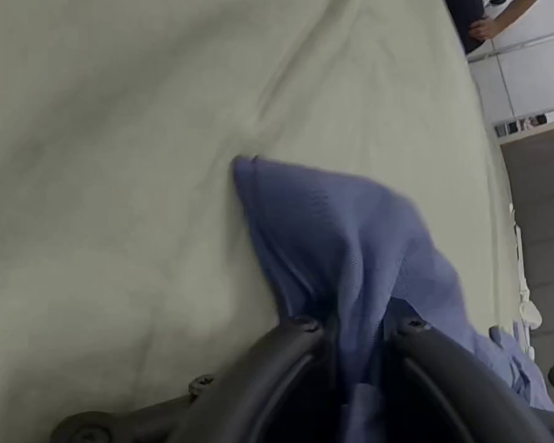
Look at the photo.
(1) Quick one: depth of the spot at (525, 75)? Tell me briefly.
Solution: 245.9cm from the camera.
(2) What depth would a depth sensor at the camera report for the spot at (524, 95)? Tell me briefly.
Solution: 239.7cm or so.
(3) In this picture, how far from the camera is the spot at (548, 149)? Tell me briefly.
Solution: 106.3cm or so.
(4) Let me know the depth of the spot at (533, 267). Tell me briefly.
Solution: The camera is 93.8cm from the spot at (533, 267).
